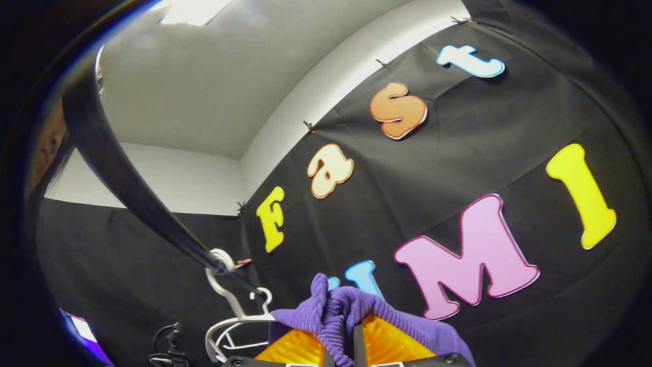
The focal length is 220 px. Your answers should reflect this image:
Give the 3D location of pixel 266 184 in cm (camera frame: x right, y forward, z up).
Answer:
(-34.1, 119.3, -0.3)

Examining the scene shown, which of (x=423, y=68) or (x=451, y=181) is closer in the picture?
(x=451, y=181)

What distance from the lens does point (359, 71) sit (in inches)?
52.26

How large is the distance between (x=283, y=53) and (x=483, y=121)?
1.830m

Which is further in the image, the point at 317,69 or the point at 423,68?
the point at 317,69

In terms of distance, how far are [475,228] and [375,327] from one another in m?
0.450

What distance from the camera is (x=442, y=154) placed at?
0.532 meters

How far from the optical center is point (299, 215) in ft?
2.979

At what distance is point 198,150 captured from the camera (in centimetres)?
219.2

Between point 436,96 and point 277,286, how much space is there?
3.709ft

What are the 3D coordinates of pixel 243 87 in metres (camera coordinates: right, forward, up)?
(-0.808, 1.763, 1.075)

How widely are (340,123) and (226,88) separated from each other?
151.2 centimetres

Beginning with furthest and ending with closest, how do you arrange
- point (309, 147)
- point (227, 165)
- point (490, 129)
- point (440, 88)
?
point (227, 165), point (309, 147), point (440, 88), point (490, 129)

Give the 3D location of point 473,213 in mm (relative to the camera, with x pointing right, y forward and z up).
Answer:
(354, 419, -71)

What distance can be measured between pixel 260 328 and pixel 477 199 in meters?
1.164

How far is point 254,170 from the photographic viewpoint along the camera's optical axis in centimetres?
204.6

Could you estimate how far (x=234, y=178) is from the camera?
85.99 inches

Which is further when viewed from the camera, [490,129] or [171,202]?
[171,202]

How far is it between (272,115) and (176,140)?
45.15 inches

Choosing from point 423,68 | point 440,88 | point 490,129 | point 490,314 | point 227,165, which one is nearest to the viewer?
point 490,314

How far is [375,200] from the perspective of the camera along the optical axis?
0.650m

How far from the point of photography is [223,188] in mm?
2034

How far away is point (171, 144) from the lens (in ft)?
6.400
